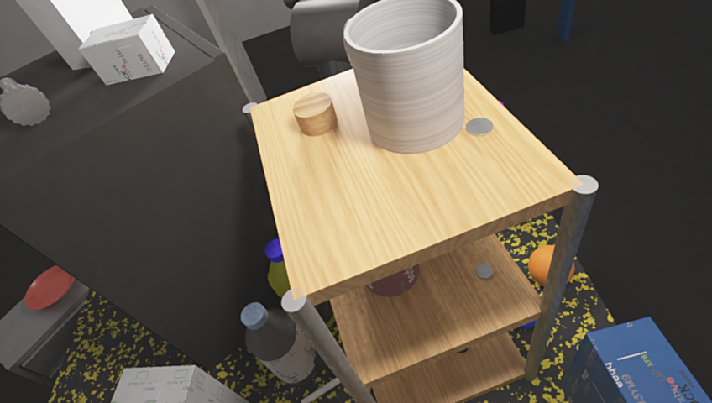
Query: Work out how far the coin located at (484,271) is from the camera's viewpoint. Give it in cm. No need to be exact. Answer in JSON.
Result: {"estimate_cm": 45}
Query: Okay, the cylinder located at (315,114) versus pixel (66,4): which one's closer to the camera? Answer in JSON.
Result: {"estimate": "cylinder located at (315,114)"}
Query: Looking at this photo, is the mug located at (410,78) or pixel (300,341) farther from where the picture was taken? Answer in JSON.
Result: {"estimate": "pixel (300,341)"}
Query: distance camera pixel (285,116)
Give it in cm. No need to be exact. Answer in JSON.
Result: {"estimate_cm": 40}
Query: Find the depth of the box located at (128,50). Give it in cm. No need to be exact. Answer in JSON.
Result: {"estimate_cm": 40}
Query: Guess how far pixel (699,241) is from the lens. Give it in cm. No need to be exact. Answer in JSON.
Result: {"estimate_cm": 142}
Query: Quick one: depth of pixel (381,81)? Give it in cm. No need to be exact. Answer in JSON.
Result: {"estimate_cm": 28}
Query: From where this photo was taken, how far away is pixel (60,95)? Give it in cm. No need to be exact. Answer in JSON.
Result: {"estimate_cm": 44}
